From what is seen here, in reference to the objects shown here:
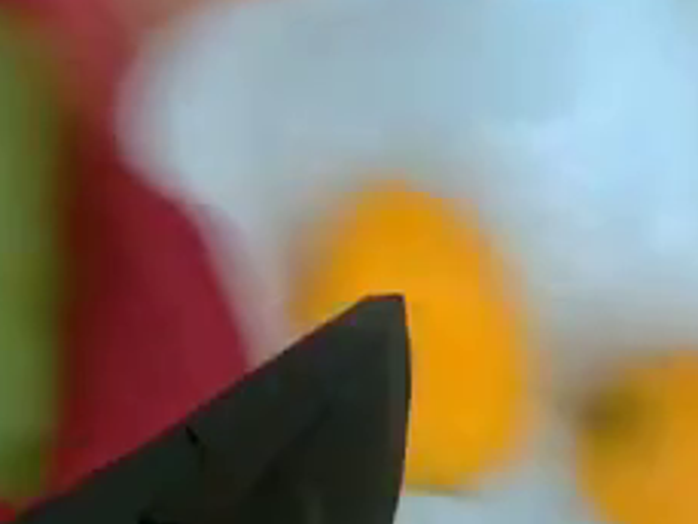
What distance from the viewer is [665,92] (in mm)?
253

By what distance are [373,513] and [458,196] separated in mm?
177

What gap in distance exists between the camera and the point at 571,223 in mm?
264

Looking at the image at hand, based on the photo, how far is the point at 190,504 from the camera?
0.067 metres

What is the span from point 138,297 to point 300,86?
0.070m

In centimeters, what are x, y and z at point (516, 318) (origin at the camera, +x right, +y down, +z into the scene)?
(4.0, 1.3, 23.5)

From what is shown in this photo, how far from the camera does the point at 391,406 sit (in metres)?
0.095

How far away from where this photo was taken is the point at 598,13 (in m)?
0.248

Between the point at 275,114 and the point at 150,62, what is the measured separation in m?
0.034

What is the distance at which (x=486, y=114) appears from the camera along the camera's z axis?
256 mm

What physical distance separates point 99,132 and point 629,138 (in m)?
0.134

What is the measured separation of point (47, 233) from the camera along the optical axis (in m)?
0.248

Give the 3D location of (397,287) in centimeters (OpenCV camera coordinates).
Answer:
(1.2, 0.6, 22.7)

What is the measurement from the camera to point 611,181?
0.854 ft

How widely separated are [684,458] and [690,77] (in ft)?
0.326

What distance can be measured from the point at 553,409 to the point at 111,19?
0.156 metres

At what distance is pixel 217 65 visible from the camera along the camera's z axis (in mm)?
188

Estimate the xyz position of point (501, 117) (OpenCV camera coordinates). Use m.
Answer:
(0.040, -0.038, 0.256)
